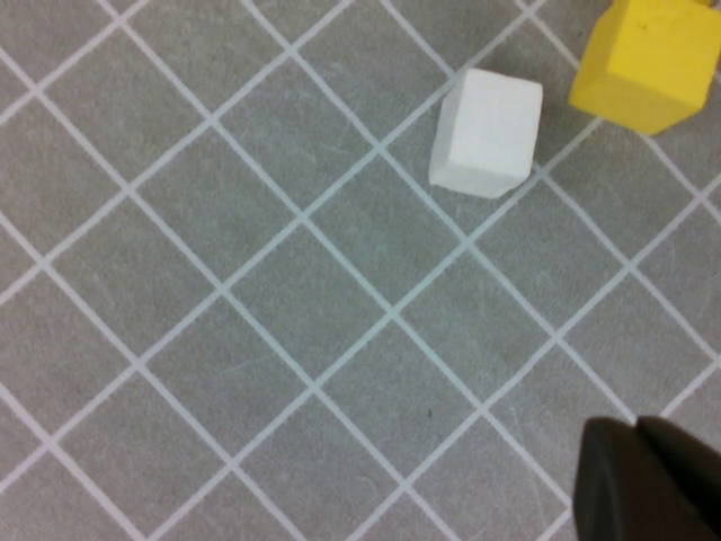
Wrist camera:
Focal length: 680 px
Find the depth of the white cube at (487, 132).
[a] 22 cm
[b] 58 cm
[c] 13 cm
[d] 36 cm
[a] 22 cm

From this vantage point, how far off is pixel (657, 498)?
[a] 9 cm
[b] 18 cm
[a] 9 cm

Distance of pixel (415, 358) from the lens?
[a] 13 cm
[b] 7 cm
[c] 25 cm
[d] 48 cm
[c] 25 cm

What's the as-the-crow-flies distance from pixel (313, 32) to the white cube at (487, 132)?
[a] 4 cm
[b] 15 cm
[c] 8 cm
[c] 8 cm

Can you estimate how far pixel (257, 91) is from pixel (670, 326)?
[a] 18 cm
[b] 9 cm
[a] 18 cm

Say whether pixel (257, 91) is located less than 50 cm from the camera that shot this.
[a] No
[b] Yes
[b] Yes

Depth estimate for pixel (313, 32), please.
[a] 131 cm
[b] 25 cm
[c] 76 cm
[d] 44 cm
[b] 25 cm

Give me the depth of pixel (273, 355).
[a] 42 cm
[b] 24 cm
[b] 24 cm

